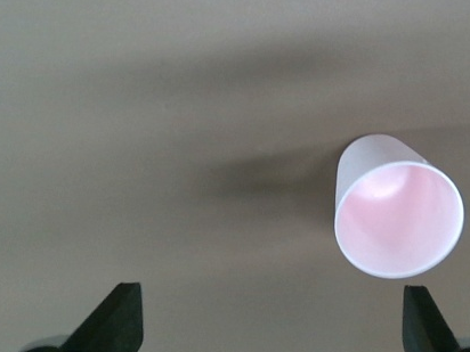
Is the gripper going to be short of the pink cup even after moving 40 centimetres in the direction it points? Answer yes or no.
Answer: no
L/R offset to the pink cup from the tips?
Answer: right 8.0 centimetres
